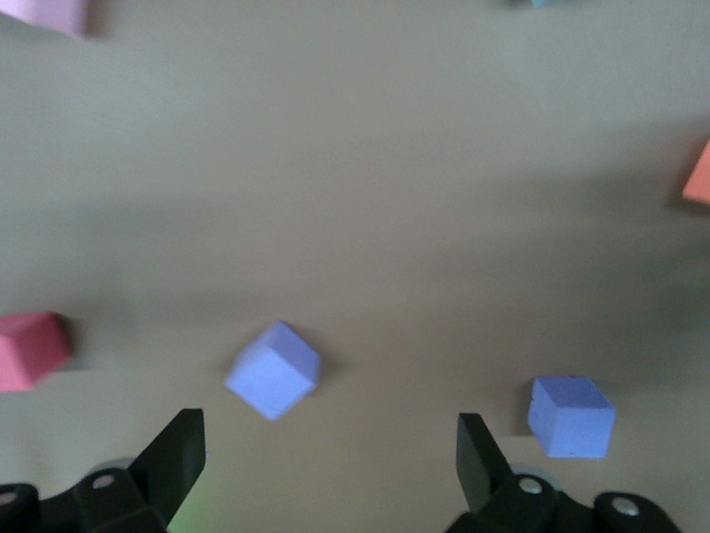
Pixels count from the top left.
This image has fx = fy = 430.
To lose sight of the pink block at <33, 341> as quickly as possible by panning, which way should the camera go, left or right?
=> Right.
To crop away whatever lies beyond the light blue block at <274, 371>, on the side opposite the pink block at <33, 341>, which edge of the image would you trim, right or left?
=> Right.
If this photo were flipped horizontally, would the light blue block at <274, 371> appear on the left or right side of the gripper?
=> Right.
